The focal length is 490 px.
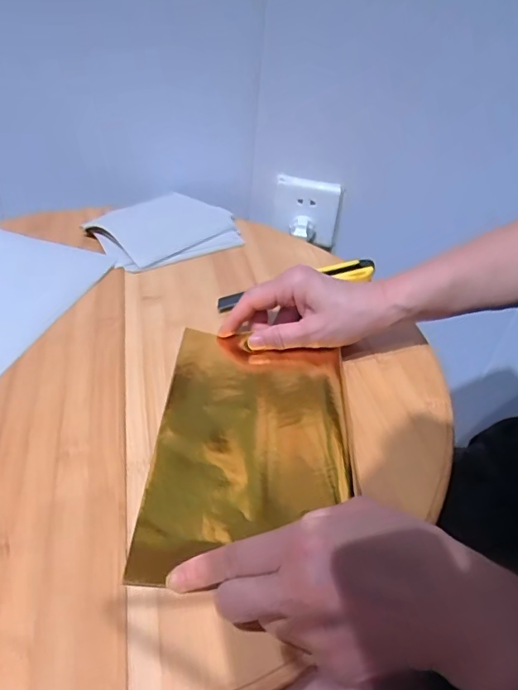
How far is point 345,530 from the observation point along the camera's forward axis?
0.250 metres

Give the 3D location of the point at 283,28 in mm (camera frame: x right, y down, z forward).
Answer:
(28, -364, 562)

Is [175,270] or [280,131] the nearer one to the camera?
[175,270]

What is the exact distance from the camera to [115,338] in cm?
45.6

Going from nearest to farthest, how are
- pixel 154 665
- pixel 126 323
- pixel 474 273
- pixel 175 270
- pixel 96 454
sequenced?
pixel 154 665 → pixel 96 454 → pixel 474 273 → pixel 126 323 → pixel 175 270

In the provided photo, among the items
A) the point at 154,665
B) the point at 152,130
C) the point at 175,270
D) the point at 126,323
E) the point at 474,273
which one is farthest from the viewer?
the point at 152,130

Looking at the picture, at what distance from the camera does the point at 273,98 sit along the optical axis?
0.631 meters

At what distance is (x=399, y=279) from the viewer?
436 mm

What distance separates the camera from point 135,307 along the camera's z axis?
492 mm

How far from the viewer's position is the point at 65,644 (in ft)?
0.854

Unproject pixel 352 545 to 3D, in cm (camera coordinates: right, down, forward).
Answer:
(4.6, 9.9, 24.2)

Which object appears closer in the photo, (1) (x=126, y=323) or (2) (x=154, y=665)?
(2) (x=154, y=665)

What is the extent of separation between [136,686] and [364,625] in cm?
12.1

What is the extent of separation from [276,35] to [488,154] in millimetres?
310

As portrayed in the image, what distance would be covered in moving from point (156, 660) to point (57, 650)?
5.3 cm

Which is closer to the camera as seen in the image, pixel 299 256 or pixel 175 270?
pixel 175 270

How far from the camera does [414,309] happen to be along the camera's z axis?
0.426 metres

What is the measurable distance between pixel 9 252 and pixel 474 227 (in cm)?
60.9

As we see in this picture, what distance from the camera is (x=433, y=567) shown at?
233 mm

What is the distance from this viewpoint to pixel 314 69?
1.987 ft

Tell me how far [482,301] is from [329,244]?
0.941 ft

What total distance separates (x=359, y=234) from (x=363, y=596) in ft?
1.750

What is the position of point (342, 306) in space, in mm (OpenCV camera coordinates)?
(71, -33, 417)
